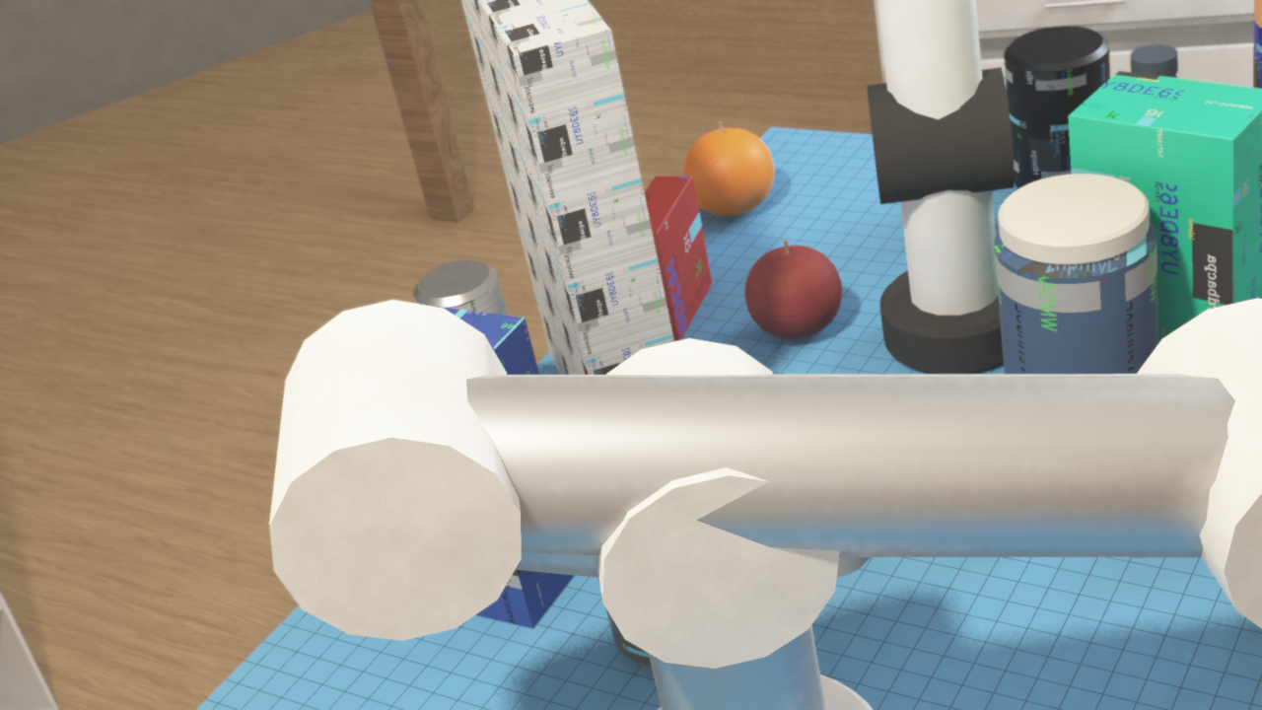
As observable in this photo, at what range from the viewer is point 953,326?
1.07 metres

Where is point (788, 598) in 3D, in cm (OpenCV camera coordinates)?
(6.3, 9.8, 68.2)

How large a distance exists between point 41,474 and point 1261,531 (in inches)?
96.32

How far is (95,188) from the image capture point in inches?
146.93

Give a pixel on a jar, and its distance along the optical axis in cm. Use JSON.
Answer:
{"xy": [1077, 277], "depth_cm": 92.2}

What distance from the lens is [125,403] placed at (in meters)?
2.91

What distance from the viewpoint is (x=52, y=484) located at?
8.959 ft

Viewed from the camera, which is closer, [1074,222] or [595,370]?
[1074,222]

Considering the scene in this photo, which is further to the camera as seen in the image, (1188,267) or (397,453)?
(1188,267)

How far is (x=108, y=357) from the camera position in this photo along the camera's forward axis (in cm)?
306.0

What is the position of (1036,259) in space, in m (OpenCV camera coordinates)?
(0.223, -0.052, 0.930)

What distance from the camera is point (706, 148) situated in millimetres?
1296

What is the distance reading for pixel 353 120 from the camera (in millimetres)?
3787

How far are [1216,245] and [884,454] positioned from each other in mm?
400

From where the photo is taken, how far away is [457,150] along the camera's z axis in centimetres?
322.0

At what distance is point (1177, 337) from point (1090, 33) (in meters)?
0.58

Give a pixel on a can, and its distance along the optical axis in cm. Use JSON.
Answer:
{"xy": [1050, 95], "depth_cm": 120.5}

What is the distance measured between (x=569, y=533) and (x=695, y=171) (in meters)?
0.67
